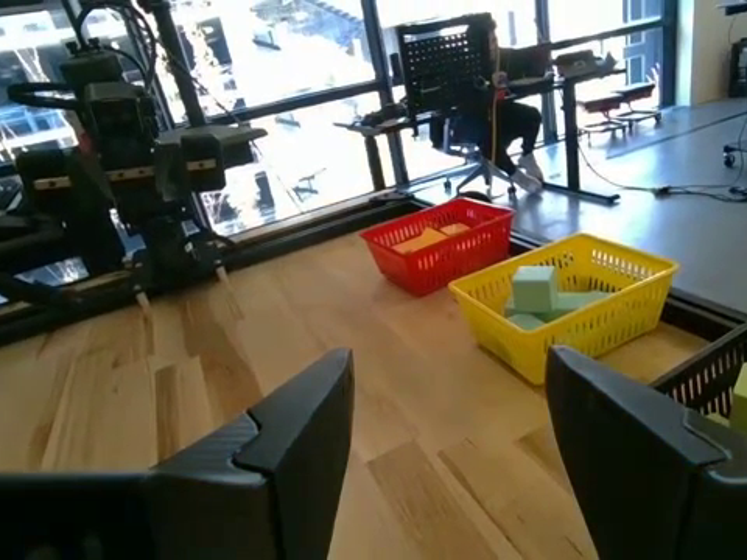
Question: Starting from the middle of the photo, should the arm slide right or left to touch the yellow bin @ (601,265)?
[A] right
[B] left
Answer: [A] right

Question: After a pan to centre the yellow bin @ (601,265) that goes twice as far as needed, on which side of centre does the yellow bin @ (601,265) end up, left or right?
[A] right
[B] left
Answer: [B] left

